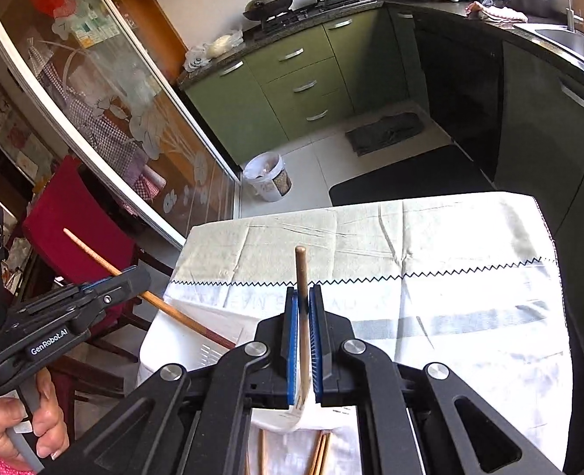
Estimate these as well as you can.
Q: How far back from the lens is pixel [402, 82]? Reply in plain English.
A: The depth is 143.6 cm.
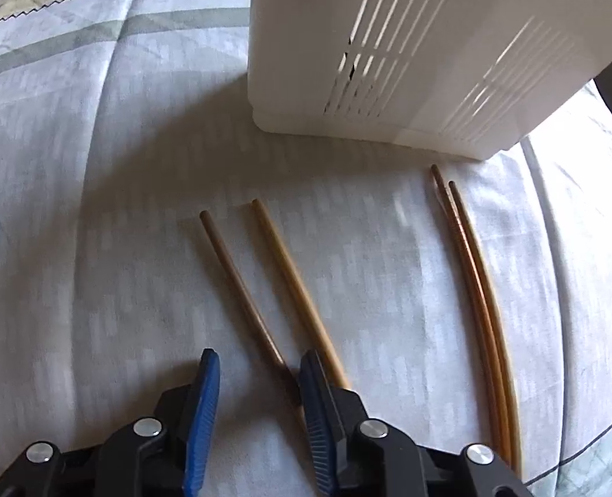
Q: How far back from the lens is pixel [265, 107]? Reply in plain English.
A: The depth is 13.9 cm.
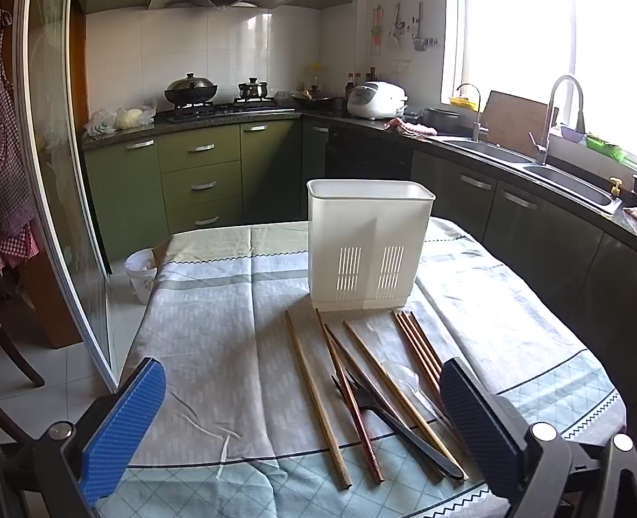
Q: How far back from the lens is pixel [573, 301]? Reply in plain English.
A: The depth is 82.4 cm.
